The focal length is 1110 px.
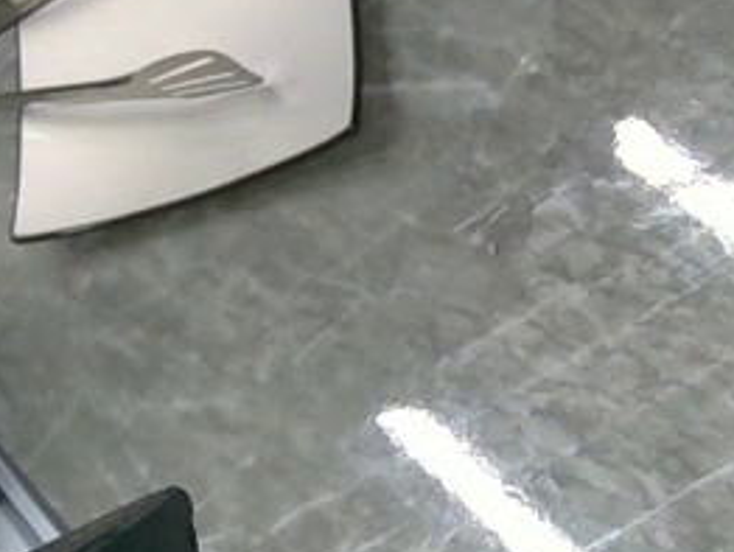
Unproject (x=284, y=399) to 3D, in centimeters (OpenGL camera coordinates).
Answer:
(-3.9, -6.1, -54.5)

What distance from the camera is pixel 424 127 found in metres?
0.54

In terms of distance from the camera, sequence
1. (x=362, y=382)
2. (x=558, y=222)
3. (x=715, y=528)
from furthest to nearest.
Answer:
(x=362, y=382)
(x=558, y=222)
(x=715, y=528)

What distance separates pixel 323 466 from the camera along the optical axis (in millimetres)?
525

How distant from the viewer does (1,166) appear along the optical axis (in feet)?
2.23

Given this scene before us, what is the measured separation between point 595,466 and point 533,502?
0.106 ft

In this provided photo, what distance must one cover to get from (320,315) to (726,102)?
215mm

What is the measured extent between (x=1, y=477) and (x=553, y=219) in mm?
343

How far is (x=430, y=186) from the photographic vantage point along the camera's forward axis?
0.53m

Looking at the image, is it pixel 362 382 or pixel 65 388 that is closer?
pixel 362 382

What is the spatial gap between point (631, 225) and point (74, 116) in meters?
0.32

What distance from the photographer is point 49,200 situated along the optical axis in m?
0.62

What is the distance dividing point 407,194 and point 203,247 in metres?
0.12

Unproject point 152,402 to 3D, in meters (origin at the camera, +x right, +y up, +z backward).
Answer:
(-0.108, -0.066, -0.587)

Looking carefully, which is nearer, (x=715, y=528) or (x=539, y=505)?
(x=715, y=528)

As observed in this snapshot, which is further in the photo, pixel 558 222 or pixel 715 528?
pixel 558 222

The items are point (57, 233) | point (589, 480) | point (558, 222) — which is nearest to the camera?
point (589, 480)

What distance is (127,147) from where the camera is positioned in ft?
2.00

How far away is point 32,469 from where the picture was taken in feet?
2.04

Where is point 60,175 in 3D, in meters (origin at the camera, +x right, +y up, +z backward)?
(-0.160, 0.052, -0.624)

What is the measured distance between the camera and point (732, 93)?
459 mm

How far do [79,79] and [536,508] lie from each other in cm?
35.1

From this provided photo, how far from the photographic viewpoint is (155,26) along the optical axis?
623mm
